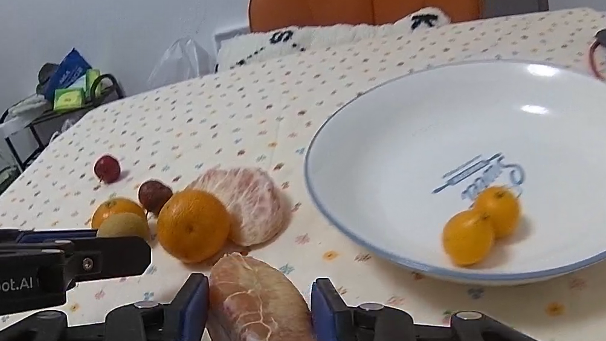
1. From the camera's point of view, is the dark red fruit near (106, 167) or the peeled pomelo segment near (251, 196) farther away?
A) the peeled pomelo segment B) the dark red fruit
B
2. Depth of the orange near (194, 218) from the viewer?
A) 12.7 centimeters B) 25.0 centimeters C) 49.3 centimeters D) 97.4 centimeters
B
